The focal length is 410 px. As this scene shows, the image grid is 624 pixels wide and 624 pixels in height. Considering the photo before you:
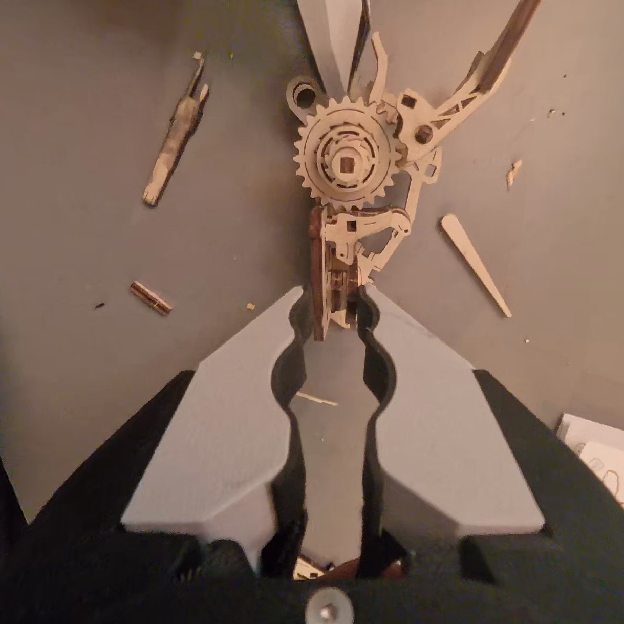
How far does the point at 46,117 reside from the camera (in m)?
0.171

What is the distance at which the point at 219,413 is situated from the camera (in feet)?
0.271

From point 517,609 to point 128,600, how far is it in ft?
0.161

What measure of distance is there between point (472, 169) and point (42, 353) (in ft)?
0.660

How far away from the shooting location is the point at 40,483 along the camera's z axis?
197 millimetres

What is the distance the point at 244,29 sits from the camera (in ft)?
0.540

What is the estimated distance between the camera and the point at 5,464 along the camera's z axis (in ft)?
0.641

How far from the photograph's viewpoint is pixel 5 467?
196 millimetres

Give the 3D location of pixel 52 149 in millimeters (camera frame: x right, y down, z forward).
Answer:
(-102, -64, 173)

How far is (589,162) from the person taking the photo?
16.9 cm

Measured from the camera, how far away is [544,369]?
0.184 m

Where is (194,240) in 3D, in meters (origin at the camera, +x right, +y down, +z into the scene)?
(-0.048, -0.029, 0.178)

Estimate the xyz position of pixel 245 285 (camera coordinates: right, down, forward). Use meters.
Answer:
(-0.028, -0.010, 0.181)

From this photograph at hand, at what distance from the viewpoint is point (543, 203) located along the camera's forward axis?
17.2 centimetres

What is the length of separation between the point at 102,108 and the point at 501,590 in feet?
0.646
